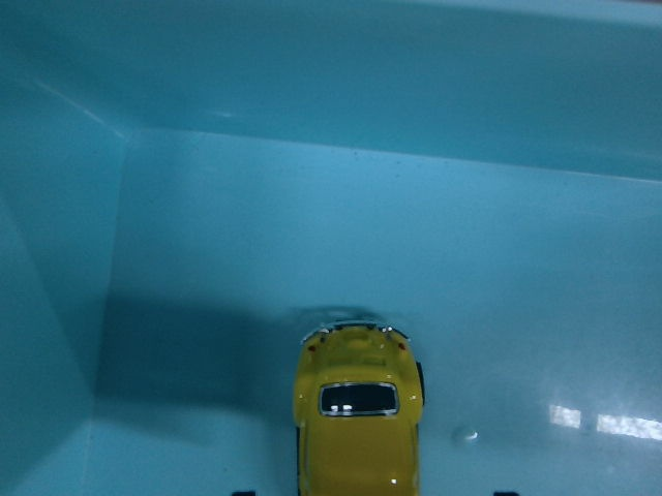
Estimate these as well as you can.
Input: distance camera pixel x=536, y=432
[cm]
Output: about 18.5 cm
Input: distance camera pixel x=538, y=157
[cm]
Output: about 17.8 cm
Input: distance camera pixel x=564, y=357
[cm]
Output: about 18.5 cm
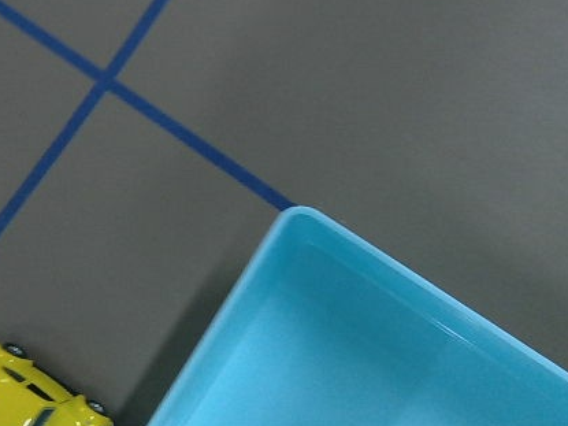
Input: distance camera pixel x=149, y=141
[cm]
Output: about 45.3 cm
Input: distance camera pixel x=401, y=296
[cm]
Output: about 42.2 cm
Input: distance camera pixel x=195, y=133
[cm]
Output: about 45.1 cm
